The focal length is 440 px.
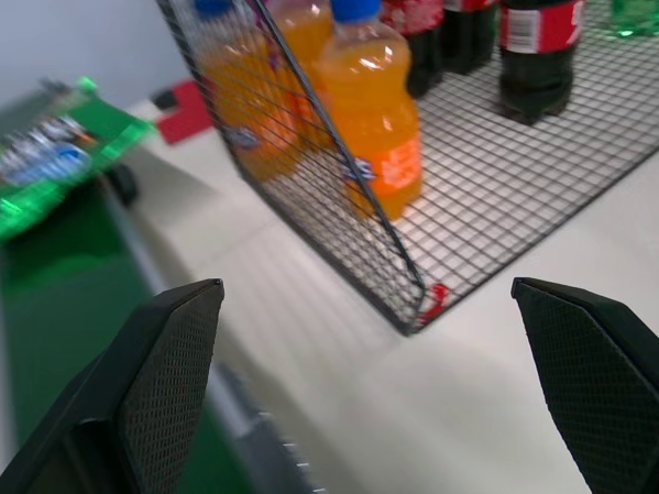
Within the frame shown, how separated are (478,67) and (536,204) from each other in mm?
208

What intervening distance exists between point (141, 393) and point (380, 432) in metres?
0.183

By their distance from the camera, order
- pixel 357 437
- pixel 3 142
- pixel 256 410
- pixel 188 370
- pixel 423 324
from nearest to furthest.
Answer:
pixel 188 370 → pixel 256 410 → pixel 357 437 → pixel 423 324 → pixel 3 142

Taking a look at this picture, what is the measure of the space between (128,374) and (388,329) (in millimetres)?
212

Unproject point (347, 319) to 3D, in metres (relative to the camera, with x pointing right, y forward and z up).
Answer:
(0.011, 0.274, -0.046)

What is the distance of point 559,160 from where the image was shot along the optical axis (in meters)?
0.325

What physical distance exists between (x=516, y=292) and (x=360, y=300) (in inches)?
7.19

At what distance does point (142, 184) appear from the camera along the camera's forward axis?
0.444 m

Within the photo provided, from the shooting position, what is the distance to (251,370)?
0.868 feet

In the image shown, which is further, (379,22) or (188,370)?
(379,22)

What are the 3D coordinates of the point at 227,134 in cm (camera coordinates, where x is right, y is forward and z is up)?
(-9.0, 37.9, 9.8)

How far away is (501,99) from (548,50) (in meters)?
0.059

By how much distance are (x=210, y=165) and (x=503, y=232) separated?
0.946 ft

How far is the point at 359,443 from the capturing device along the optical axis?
0.718 ft

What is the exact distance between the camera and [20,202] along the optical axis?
0.284 meters

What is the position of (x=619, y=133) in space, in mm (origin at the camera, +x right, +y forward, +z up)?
(224, 330, 88)

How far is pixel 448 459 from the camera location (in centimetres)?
20.3

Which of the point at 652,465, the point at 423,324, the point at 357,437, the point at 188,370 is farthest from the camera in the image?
the point at 423,324

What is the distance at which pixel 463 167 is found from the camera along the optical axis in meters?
0.346

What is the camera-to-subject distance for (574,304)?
79 mm

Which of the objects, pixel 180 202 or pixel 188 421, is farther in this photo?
pixel 180 202

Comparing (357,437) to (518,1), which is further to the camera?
(518,1)

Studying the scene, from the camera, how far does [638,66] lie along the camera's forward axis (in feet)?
1.257
